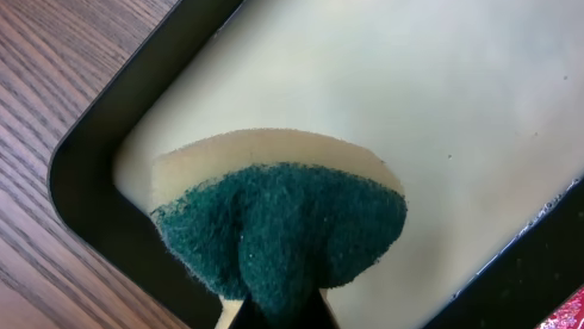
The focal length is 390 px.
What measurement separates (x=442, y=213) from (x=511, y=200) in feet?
0.111

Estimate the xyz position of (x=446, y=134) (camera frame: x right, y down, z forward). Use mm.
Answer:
(72, -14, 181)

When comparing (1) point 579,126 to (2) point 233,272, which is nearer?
(2) point 233,272

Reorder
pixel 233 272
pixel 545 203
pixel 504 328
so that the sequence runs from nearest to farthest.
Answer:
pixel 233 272 < pixel 504 328 < pixel 545 203

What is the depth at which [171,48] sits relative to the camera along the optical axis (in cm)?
15.0

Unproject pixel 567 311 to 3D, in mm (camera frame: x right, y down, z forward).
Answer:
(142, 76, 198)

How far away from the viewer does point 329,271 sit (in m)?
0.086

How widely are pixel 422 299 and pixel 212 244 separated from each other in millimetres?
149

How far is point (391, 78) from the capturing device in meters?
0.177

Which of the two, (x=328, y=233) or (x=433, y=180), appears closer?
(x=328, y=233)

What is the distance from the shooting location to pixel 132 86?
0.489ft

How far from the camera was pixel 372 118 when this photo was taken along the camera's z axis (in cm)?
17.9

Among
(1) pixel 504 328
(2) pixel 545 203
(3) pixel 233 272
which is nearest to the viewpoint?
(3) pixel 233 272

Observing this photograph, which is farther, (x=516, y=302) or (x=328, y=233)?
(x=516, y=302)

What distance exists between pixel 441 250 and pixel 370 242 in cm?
11.8

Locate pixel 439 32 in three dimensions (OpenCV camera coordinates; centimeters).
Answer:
(6.6, -5.9, 17.4)

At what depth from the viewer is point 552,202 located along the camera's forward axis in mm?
186

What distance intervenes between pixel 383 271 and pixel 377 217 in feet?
0.373

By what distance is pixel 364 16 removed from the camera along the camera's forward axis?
17.2 centimetres

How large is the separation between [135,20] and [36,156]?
8.0cm

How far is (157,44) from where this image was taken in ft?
0.460

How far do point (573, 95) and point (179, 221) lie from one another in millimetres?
188

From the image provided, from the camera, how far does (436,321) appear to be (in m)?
0.192
